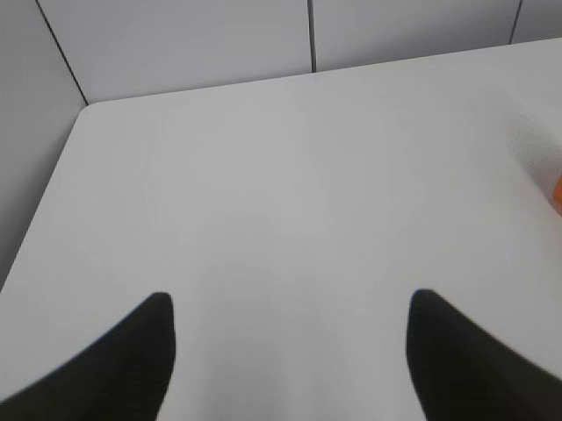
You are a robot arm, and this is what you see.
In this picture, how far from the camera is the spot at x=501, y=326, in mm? Approximately 375 mm
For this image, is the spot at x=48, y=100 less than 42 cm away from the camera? No
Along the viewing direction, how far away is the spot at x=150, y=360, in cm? Approximately 9.8 cm
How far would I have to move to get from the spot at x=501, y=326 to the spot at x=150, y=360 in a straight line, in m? Approximately 0.362 m
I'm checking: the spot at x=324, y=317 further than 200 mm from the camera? Yes
